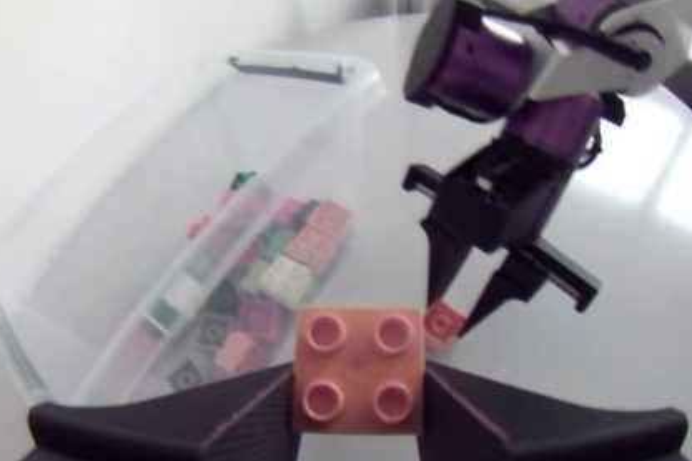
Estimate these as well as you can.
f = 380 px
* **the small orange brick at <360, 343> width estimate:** 3 centimeters
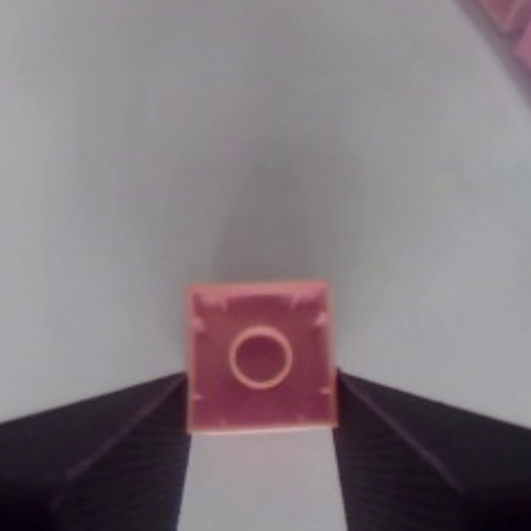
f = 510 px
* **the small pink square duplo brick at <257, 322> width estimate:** 3 centimeters
